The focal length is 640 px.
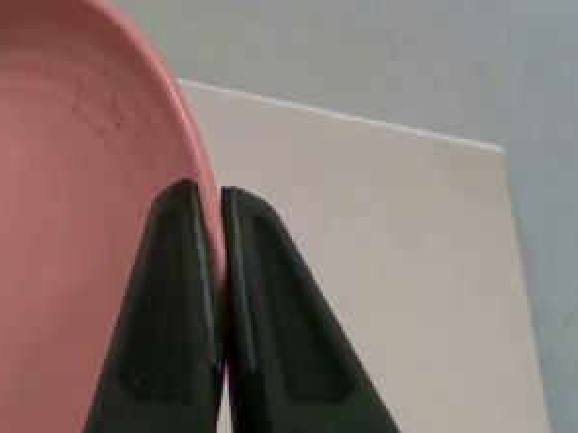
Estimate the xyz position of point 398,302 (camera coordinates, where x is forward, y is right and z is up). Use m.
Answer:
(0.606, 0.095, -0.078)

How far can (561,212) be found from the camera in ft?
2.762

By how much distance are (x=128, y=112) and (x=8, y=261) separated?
0.050m

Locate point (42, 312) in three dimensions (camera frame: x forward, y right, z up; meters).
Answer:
(0.143, -0.058, -0.023)

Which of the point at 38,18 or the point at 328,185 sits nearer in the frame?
the point at 38,18

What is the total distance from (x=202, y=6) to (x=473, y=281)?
1.442ft

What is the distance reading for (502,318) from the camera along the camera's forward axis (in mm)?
617

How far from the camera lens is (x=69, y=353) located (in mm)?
138

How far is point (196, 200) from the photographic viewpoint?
0.110m

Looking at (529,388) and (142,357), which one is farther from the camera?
(529,388)

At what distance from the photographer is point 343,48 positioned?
0.776 metres

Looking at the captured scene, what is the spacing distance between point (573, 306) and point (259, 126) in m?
0.471

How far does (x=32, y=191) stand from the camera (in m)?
0.149

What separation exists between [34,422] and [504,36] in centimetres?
70.8

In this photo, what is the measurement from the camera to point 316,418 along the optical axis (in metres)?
0.078

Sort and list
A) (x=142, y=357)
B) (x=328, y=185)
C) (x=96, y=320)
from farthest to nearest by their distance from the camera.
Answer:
1. (x=328, y=185)
2. (x=96, y=320)
3. (x=142, y=357)

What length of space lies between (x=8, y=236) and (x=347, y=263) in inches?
20.00

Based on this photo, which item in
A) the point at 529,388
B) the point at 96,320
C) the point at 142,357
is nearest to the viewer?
the point at 142,357

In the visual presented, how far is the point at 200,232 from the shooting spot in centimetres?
10.4

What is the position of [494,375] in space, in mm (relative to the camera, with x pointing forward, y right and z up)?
(555, 161, -128)

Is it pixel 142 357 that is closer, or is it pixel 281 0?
pixel 142 357

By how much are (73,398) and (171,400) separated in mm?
71

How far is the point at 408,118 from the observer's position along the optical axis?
81.1cm
